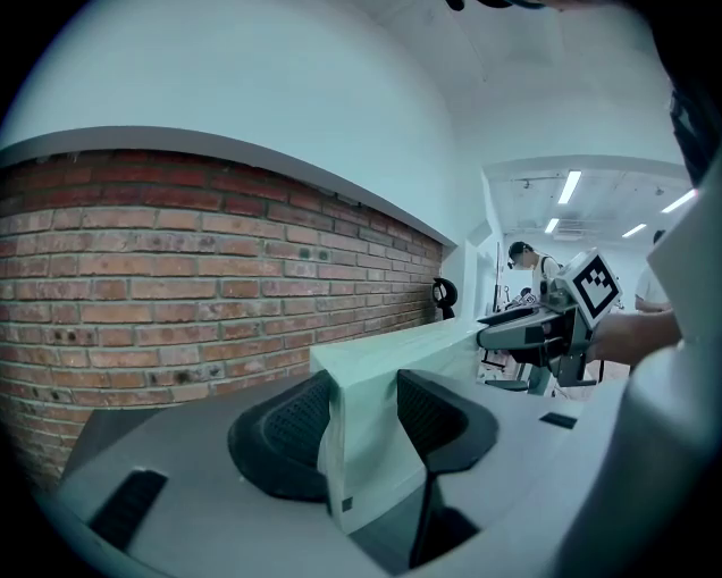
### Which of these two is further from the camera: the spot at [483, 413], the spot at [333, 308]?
the spot at [333, 308]

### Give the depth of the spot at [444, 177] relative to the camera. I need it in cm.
98.8 cm

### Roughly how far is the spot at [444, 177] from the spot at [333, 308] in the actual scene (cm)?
114.0 cm

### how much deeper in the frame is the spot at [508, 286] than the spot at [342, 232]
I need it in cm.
321.7 cm

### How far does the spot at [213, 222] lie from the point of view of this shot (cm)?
35.5 cm

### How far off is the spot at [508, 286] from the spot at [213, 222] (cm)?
566.3 cm

